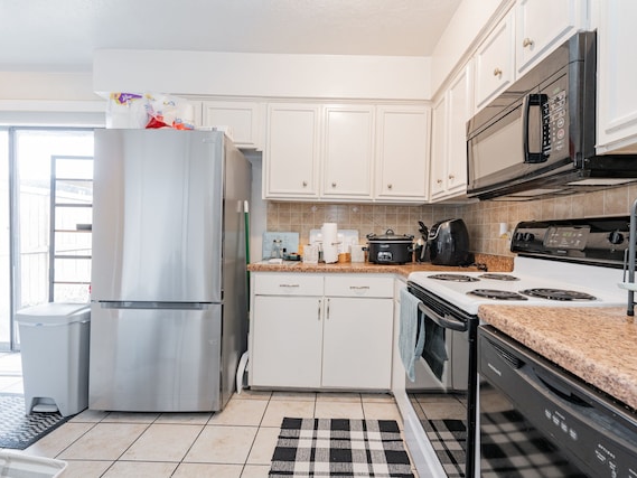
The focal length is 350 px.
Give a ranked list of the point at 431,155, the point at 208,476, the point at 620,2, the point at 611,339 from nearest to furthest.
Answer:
1. the point at 611,339
2. the point at 620,2
3. the point at 208,476
4. the point at 431,155

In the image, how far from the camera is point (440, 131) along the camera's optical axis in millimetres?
2380

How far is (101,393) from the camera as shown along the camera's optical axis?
2.10 metres

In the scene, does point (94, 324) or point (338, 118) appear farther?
point (338, 118)

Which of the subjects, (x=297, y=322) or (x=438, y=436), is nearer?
(x=438, y=436)

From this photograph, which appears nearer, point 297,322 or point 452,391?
point 452,391

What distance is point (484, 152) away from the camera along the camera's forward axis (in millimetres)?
1595

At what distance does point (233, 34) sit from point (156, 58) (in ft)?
2.20

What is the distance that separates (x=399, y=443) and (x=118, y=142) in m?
2.29

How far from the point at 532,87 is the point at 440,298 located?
2.70ft

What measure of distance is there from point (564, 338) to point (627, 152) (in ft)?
2.11

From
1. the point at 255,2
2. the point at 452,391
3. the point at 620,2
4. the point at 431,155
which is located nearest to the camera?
the point at 620,2

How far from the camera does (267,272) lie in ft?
7.70

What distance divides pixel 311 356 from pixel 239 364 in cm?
52

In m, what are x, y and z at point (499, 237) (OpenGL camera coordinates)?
(1.15, 0.01, -2.14)

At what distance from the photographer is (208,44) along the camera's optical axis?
249 centimetres

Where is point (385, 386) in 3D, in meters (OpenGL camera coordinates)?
(0.45, -0.99, -2.31)

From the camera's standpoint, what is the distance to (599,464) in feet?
1.67

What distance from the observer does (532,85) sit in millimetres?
1196

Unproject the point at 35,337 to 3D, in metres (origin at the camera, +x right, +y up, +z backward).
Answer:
(-1.63, -0.57, -2.08)

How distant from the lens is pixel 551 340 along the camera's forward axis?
0.67 metres

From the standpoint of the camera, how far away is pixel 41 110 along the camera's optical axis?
3.01 metres

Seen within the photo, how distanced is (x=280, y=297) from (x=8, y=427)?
165 centimetres
